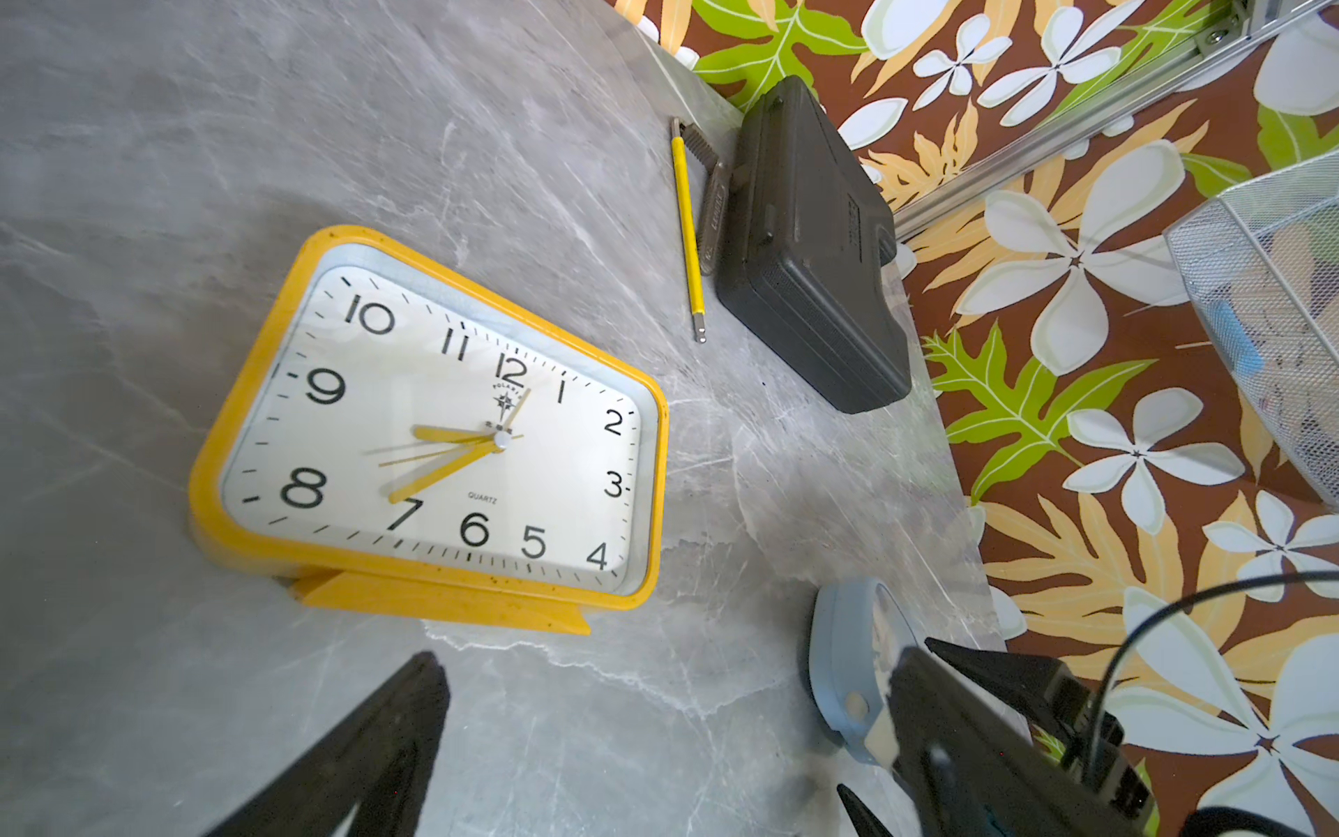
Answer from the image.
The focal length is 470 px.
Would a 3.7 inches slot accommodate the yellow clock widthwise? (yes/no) no
